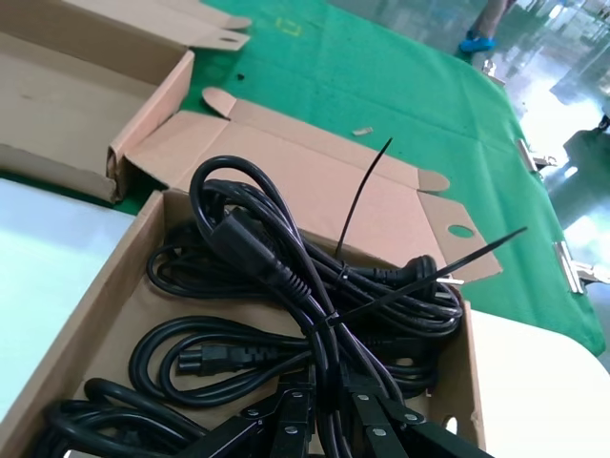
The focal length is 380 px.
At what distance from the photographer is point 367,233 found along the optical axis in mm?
316

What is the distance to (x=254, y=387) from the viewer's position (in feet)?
0.78

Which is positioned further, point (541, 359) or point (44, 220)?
point (541, 359)

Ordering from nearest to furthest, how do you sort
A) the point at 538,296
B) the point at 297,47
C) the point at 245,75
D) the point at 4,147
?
the point at 4,147
the point at 538,296
the point at 245,75
the point at 297,47

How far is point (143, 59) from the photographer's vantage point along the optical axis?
15.40 inches

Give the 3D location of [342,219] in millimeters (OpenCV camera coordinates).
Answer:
(30, -10, 319)

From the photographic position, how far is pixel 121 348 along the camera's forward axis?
0.780 feet

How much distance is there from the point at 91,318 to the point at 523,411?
0.33m

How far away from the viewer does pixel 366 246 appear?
0.30 metres

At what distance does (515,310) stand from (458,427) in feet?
0.64

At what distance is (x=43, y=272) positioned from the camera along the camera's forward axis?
251 mm

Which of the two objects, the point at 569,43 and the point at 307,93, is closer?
the point at 307,93

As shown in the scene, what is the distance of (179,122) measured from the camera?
0.36 metres

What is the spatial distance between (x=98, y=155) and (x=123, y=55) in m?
0.13

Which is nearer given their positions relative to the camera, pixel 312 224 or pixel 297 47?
pixel 312 224

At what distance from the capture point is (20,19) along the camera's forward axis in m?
0.37

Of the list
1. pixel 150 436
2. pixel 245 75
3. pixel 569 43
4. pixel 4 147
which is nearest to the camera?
pixel 150 436

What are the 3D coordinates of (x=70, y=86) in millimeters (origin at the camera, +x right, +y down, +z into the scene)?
(-236, -144, 368)

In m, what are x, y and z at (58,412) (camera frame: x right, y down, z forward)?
(-0.120, 0.088, 0.179)

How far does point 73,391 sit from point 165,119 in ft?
0.81

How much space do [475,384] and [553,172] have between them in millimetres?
2708

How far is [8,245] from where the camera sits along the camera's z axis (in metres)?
0.25

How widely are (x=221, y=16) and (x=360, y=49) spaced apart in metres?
0.23
